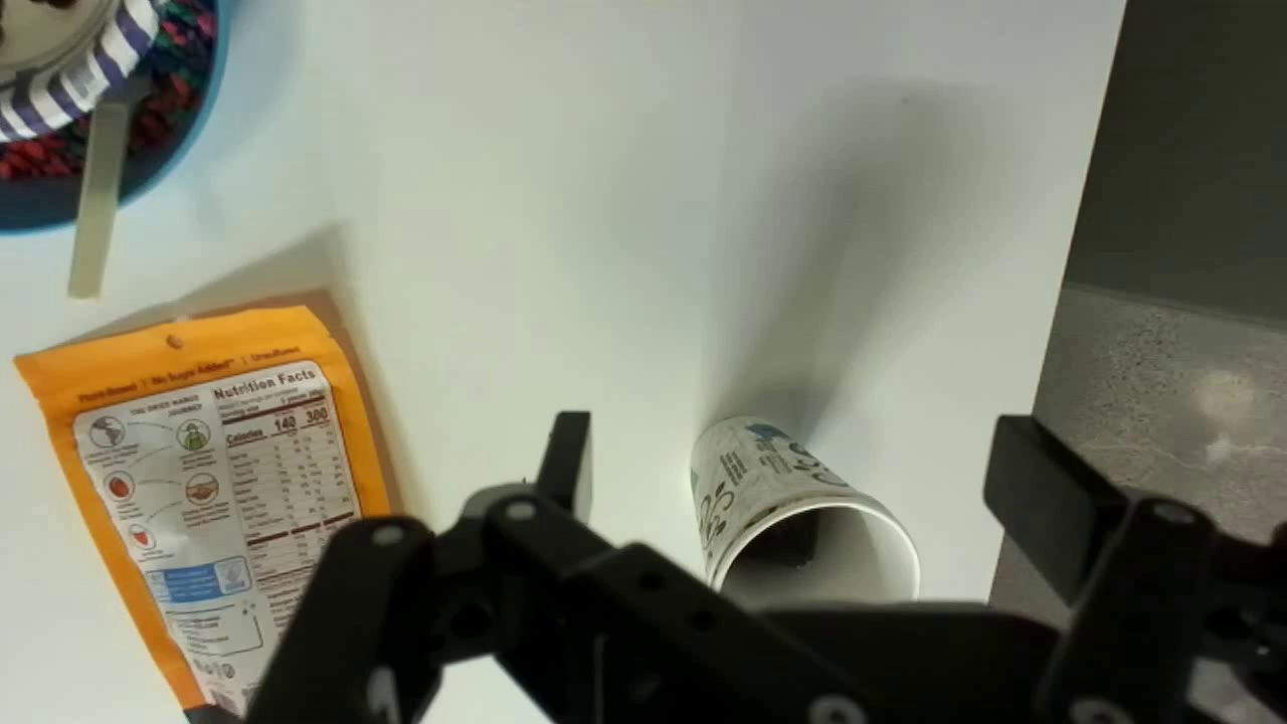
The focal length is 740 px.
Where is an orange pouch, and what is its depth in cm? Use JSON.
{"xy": [203, 408], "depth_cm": 35.5}
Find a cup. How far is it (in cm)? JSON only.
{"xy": [806, 544], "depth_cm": 36.8}
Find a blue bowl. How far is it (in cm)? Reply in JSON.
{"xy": [37, 199], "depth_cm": 28.4}
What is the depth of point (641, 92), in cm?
34.9
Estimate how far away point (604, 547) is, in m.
0.102
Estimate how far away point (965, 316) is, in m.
0.406
